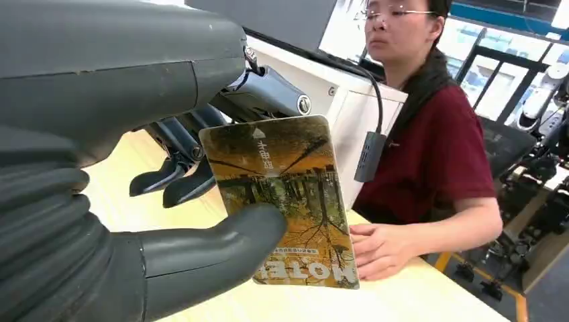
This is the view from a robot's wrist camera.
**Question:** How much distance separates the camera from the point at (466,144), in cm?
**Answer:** 56.3

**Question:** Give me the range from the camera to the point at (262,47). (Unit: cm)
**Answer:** 45.0

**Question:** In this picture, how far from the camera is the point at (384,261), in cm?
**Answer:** 42.4

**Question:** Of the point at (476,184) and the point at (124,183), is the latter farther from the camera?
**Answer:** No

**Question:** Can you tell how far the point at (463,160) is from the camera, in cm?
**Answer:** 55.8

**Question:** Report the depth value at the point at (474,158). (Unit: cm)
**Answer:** 55.6

